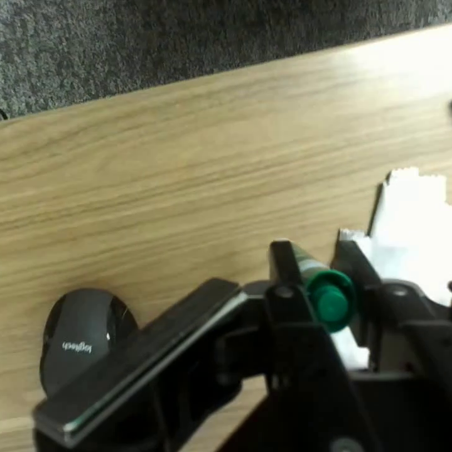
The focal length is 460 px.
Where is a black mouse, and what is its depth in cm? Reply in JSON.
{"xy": [91, 322], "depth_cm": 31.0}
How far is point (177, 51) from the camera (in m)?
0.972
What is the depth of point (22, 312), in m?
0.341
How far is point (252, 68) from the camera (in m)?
0.295
